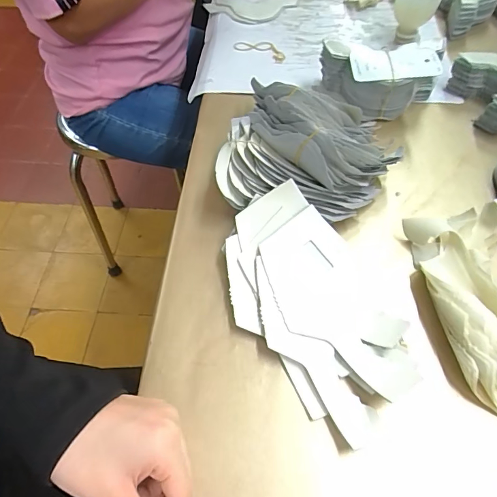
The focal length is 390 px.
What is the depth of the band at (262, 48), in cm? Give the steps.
Edge pixels: (235, 43), (285, 58)
Real span ~ 7.7 cm
Apparent span = sqrt((285 - 235)**2 + (58 - 43)**2) = 52 px
Depth = focal length * real span / apparent span = 390 * 7.7 / 52 = 57.8 cm
